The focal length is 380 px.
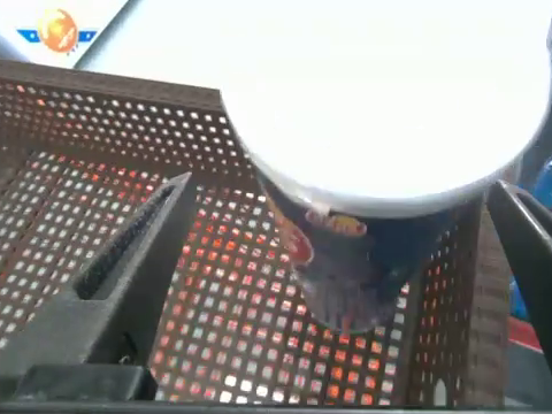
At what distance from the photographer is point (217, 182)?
0.31m

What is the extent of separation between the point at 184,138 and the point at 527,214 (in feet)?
0.79

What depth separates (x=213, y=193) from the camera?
316 mm

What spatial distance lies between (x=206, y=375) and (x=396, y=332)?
131 millimetres

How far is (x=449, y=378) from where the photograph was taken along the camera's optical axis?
0.600ft

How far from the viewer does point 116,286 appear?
86mm

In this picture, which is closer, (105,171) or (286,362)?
(286,362)

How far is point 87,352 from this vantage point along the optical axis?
71mm

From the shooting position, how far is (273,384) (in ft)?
0.81

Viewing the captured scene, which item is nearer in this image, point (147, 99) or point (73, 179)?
point (147, 99)

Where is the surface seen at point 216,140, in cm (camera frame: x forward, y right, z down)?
(27.9, -4.2, -4.8)

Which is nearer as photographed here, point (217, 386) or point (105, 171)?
point (217, 386)

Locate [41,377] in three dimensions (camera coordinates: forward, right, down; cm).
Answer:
(6.6, -3.9, 2.8)

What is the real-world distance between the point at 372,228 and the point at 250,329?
196mm

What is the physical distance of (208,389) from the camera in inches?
9.94

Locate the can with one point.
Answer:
[386, 116]

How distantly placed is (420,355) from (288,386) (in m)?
0.09

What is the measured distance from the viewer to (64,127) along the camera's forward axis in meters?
0.33
